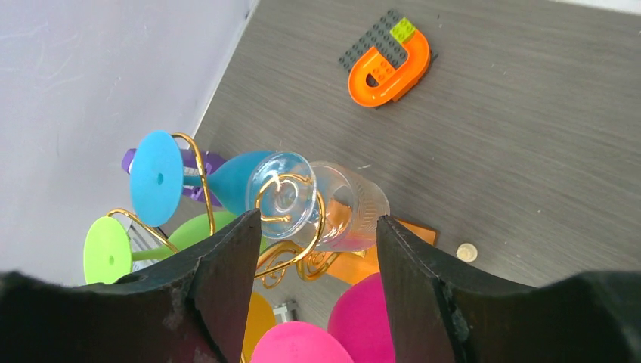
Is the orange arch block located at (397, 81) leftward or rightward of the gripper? right
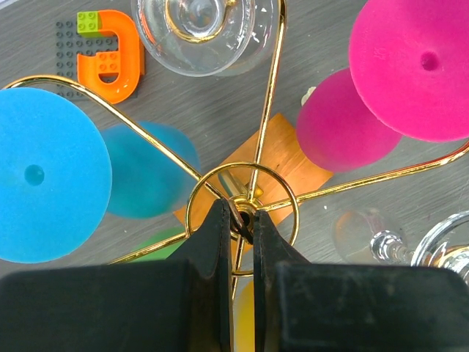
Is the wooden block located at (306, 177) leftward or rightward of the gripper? right
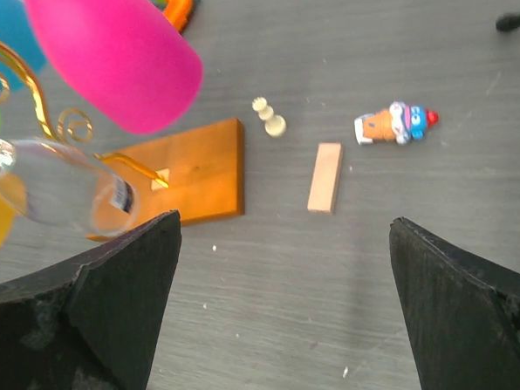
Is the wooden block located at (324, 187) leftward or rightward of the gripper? right
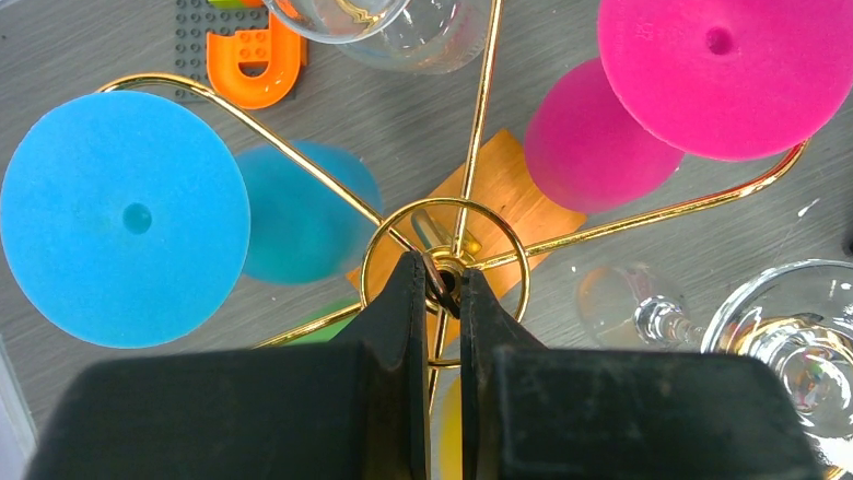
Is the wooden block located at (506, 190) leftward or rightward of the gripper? right
